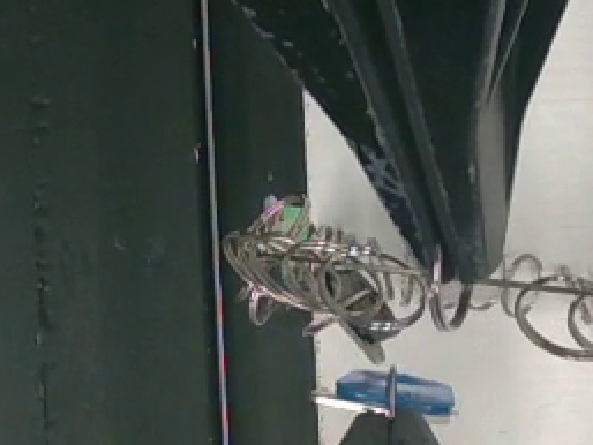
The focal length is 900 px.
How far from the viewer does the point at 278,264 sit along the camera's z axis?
20.7cm

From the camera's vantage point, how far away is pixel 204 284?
327mm

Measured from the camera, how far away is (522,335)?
0.307 metres

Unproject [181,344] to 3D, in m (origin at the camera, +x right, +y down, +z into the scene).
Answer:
(-0.041, 0.044, 0.325)

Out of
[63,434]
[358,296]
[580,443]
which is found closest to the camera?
[358,296]

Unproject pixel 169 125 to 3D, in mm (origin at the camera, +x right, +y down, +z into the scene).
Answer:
(-44, -34, 334)

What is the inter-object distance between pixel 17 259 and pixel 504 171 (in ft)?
0.744

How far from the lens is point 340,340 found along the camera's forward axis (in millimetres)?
319

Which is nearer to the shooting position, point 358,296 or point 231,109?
point 358,296

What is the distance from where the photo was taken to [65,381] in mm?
329

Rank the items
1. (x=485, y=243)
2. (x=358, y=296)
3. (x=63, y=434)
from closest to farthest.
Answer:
(x=485, y=243) < (x=358, y=296) < (x=63, y=434)

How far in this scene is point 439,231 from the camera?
0.499 ft

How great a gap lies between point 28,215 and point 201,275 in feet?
0.217

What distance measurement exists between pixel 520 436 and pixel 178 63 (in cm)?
18.0

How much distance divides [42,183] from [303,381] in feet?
0.386

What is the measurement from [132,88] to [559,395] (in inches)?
7.35

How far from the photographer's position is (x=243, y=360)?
32.5cm

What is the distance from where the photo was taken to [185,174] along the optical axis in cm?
33.2

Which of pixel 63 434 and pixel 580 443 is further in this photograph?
pixel 63 434

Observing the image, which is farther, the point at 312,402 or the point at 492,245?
the point at 312,402

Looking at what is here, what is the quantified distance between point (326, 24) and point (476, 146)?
0.030 metres

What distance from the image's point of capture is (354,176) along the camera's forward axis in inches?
12.77

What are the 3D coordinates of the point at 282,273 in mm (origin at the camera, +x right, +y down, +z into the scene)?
(-3, 12, 206)
